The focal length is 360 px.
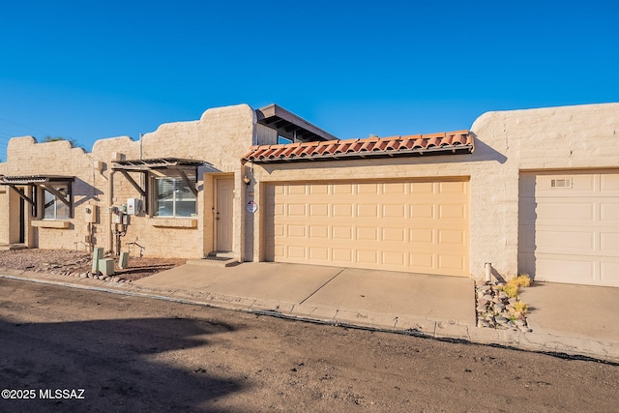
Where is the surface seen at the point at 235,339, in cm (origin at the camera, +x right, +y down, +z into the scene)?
(-101, 180, 489)

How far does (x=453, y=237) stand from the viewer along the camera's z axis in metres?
8.05

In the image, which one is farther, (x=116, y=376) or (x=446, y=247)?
(x=446, y=247)

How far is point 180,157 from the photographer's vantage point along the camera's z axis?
35.4 ft

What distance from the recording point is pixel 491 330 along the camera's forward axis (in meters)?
5.12

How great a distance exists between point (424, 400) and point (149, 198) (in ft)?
33.8

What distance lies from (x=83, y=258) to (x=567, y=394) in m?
12.2

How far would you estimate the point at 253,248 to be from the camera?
9.77 metres

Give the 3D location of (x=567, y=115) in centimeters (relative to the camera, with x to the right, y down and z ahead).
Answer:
(514, -181, 717)

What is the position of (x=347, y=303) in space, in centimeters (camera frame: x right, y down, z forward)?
(68, 171, 637)

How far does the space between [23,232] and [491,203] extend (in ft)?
56.2

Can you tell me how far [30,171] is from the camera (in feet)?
44.7

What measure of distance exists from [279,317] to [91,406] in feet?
9.94

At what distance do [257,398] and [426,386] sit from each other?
5.51ft

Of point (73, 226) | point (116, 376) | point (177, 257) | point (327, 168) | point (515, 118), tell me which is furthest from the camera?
point (73, 226)

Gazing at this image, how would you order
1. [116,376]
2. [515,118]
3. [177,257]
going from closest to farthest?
[116,376]
[515,118]
[177,257]

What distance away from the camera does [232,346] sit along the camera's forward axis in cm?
462

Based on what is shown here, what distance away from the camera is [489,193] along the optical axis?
7598 mm

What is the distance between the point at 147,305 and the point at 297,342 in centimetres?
331

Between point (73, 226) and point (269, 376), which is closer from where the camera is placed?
point (269, 376)

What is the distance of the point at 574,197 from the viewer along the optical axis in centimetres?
723

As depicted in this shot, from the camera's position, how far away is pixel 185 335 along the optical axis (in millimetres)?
5027
